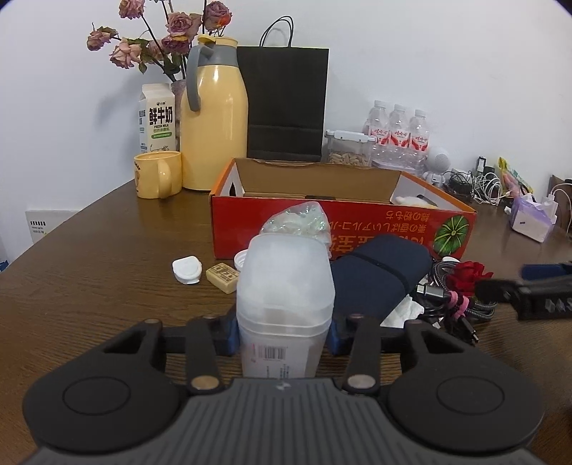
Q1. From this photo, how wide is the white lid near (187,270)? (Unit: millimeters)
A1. 28

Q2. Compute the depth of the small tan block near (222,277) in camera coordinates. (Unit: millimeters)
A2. 232

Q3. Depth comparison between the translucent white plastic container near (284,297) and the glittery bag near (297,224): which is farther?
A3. glittery bag

